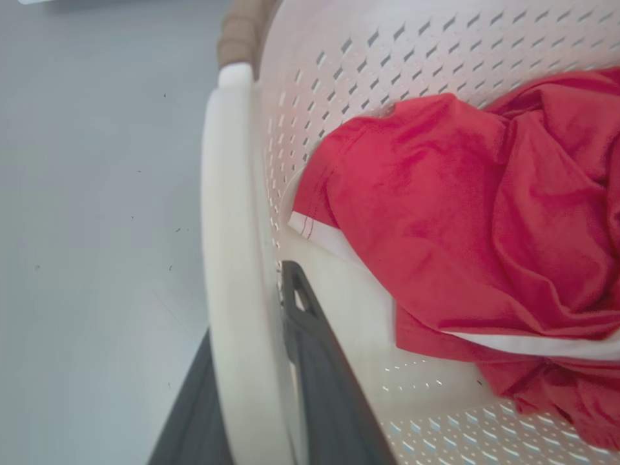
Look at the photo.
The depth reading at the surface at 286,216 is 21.8 centimetres.
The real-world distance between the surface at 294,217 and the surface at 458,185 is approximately 10.6 centimetres.
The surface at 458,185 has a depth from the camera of 21.3 centimetres.
